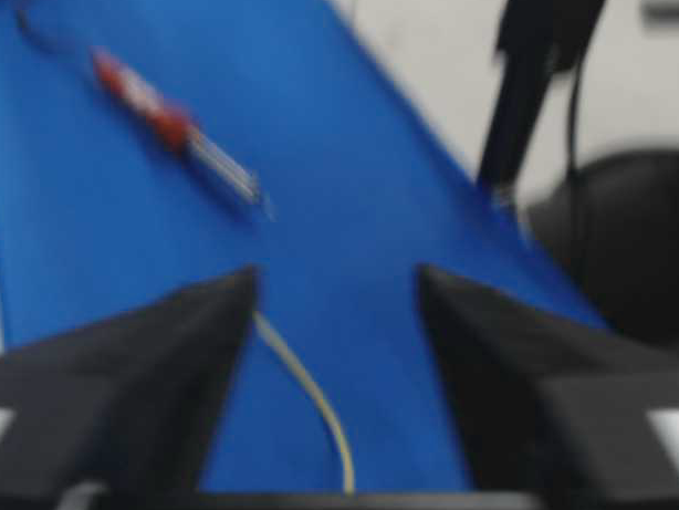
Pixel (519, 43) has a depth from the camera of 36.8 cm.
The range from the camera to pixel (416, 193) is 45.3 cm.
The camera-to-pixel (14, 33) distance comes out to 55.0 cm.
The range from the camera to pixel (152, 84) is 51.4 cm.
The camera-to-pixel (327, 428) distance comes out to 33.3 cm.
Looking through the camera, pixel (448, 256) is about 41.8 cm away.
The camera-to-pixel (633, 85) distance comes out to 56.6 cm.
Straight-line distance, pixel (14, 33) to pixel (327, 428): 42.0 cm.
